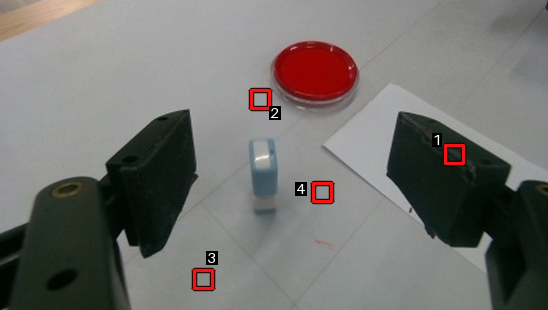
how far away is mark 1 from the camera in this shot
7.7 cm
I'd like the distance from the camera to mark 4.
20.1 cm
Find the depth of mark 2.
25.1 cm
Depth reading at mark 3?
17.1 cm
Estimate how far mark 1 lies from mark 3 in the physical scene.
15.3 cm
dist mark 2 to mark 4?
10.3 cm
